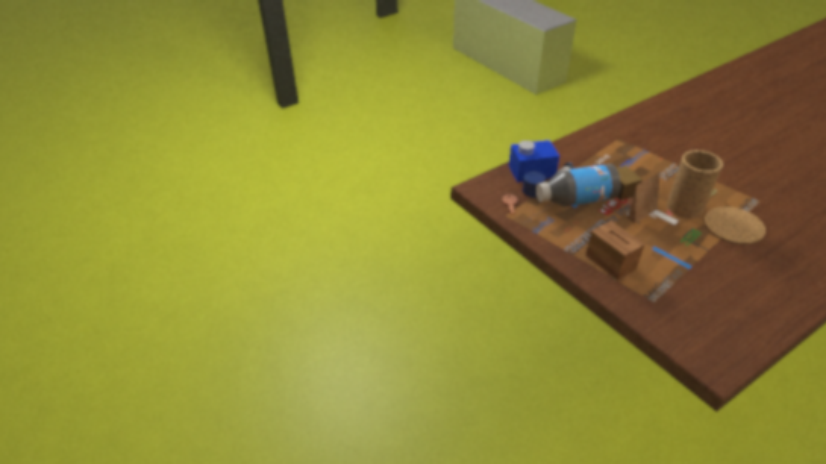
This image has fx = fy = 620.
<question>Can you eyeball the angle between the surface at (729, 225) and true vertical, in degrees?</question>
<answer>90</answer>
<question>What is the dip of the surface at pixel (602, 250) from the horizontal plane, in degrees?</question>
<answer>89</answer>
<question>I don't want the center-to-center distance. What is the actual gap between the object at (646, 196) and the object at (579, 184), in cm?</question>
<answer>3.4</answer>
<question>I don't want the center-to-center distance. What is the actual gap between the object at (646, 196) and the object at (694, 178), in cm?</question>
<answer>1.7</answer>
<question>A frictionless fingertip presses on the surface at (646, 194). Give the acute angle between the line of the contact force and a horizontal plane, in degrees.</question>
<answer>13</answer>
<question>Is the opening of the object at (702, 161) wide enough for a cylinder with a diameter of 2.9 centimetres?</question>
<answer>yes</answer>
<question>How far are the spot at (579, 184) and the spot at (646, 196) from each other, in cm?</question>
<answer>10.8</answer>
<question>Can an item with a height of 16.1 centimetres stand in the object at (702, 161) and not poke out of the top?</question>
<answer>no</answer>
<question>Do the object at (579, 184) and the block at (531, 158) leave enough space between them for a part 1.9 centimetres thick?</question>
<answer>yes</answer>
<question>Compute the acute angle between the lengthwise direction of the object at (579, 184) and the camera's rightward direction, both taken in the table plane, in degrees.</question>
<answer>13</answer>
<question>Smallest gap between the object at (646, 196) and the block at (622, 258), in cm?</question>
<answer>8.0</answer>
